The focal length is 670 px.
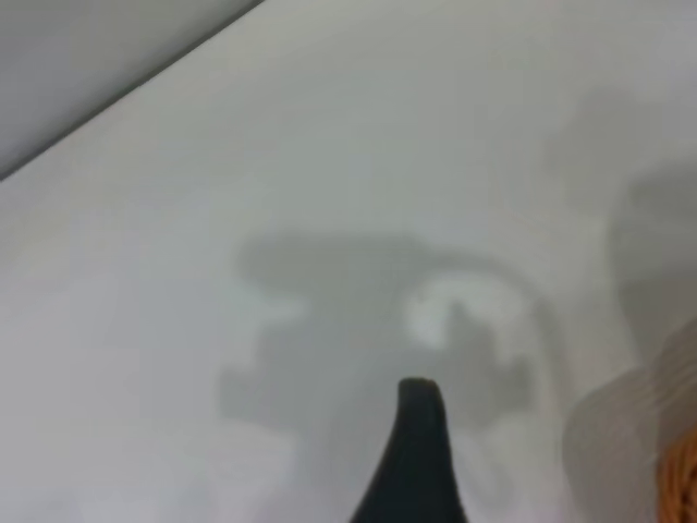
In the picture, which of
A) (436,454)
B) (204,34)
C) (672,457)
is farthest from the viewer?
(204,34)

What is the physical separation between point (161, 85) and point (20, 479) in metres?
0.231

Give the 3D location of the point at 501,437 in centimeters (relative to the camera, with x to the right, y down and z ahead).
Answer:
(7.8, 9.1, 36.1)

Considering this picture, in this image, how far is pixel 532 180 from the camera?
0.374m

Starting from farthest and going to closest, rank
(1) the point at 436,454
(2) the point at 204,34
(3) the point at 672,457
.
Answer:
(2) the point at 204,34
(3) the point at 672,457
(1) the point at 436,454

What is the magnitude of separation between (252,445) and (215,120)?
18.2 cm

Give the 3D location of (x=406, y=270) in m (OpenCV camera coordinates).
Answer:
(0.028, 0.001, 0.370)

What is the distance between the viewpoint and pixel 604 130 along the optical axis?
1.235ft

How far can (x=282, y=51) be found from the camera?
0.383 metres

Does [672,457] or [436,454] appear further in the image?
[672,457]

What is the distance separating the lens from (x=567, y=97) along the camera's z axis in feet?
1.241

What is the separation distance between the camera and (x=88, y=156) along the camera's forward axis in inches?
14.95

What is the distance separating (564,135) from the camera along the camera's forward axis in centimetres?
37.6

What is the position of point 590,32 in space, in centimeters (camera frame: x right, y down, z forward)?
(13.3, -13.5, 38.2)

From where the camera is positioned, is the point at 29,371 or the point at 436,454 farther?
the point at 29,371

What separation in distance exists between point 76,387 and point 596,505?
0.939ft

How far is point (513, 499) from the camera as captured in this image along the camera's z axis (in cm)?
35.8

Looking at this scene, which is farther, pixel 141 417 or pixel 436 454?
pixel 141 417

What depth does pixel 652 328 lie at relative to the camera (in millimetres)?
365

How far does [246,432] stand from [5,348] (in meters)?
0.140

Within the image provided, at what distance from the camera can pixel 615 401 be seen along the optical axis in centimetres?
36.1

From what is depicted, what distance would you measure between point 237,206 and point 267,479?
5.94 inches

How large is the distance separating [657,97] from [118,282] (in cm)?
31.8
